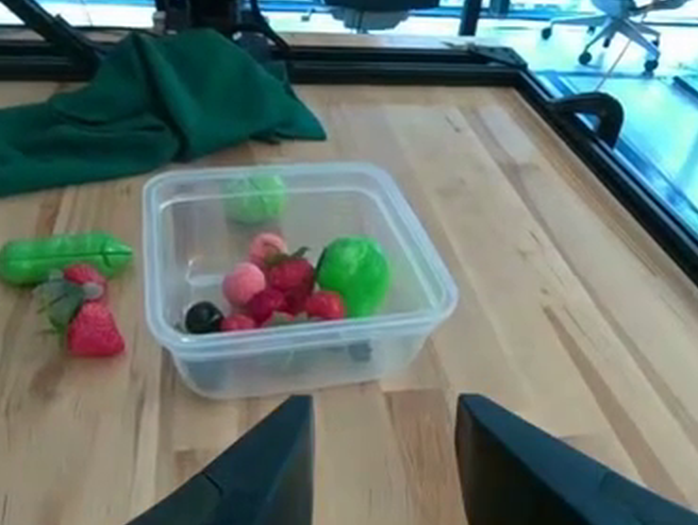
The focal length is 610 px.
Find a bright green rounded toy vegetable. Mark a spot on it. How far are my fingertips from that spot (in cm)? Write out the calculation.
Where the fingertips would meet: pixel (395, 420), depth ~ 10.9 cm
Bright green rounded toy vegetable: pixel (351, 267), depth ~ 38.4 cm
Forward = object depth - fingertip depth = 38.4 - 10.9 = 27.5 cm
Right of the fingertips ~ -0.1 cm
Down from the fingertips ~ -4.9 cm
Distance = sqrt(forward**2 + right**2 + down**2) = sqrt(27.5**2 + (-0.1)**2 + (-4.9)**2) = 27.9 cm
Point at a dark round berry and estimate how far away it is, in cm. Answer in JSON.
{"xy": [204, 316], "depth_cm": 37.2}
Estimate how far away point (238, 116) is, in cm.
58.2
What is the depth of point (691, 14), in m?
3.541
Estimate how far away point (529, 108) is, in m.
0.702
